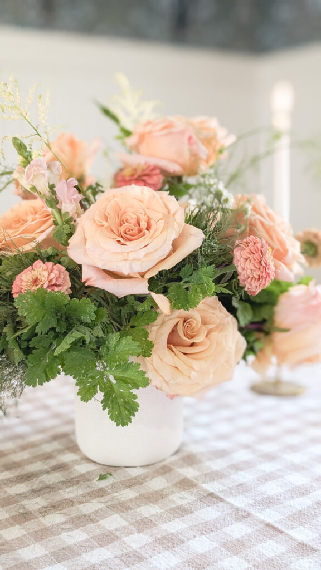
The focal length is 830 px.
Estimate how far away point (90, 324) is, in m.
0.77
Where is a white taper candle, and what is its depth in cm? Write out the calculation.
Pixel: (282, 146)
Edges: (282, 80), (283, 219)
Apparent size = √((283 − 282)² + (219 − 80)²) = 139 px
Real size ≈ 20.9 cm
Depth = focal length × real size / apparent size = 830 × 20.9 / 139 = 124.8 cm
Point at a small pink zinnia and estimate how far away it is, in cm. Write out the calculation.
Pixel: (253, 264)
Edges: (249, 235), (258, 292)
Apparent size = √((258 − 249)² + (292 − 235)²) = 58 px
Real size ≈ 5.3 cm
Depth = focal length × real size / apparent size = 830 × 5.3 / 58 = 75.8 cm
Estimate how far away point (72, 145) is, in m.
0.96
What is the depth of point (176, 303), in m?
0.77
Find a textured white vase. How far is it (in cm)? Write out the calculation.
Pixel: (134, 436)
Edges: (76, 437), (182, 424)
Apparent size = √((182 − 76)² + (437 − 424)²) = 107 px
Real size ≈ 11.0 cm
Depth = focal length × real size / apparent size = 830 × 11.0 / 107 = 85.3 cm
